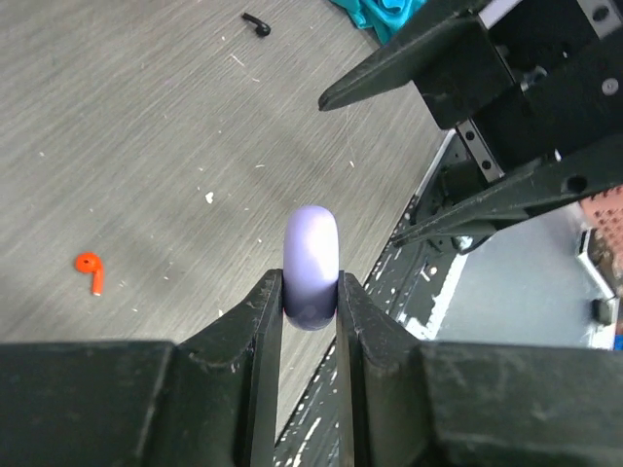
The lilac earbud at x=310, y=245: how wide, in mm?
19
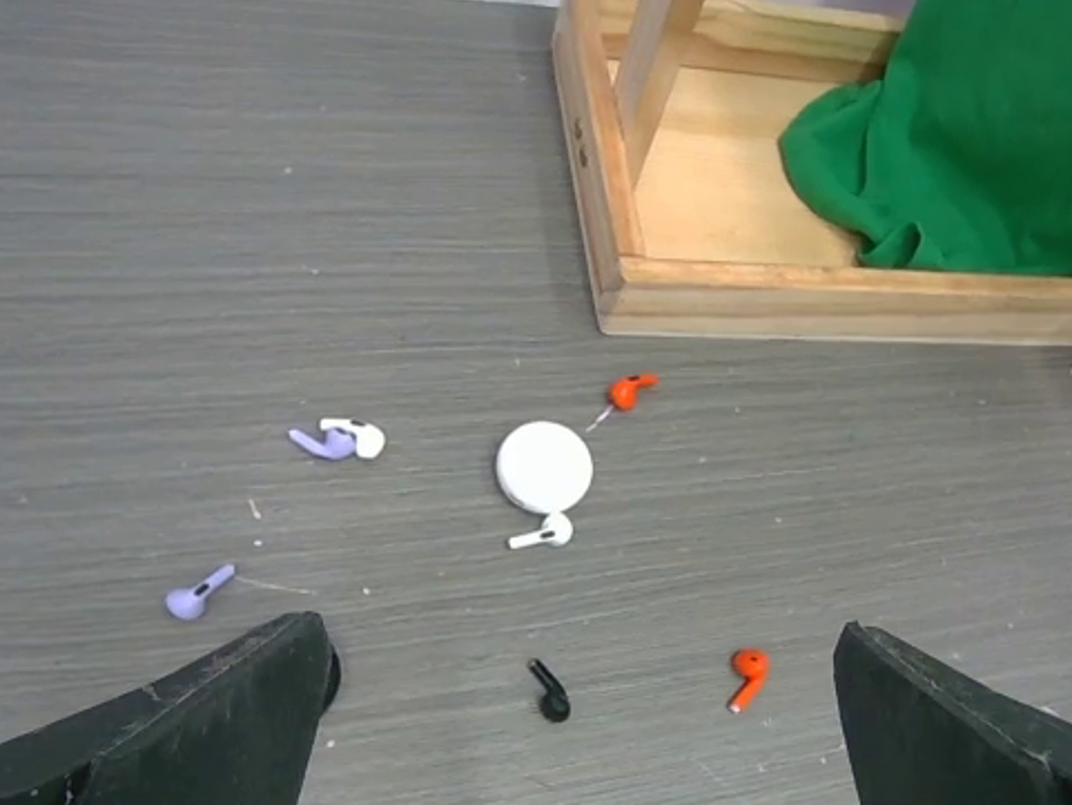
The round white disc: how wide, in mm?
48
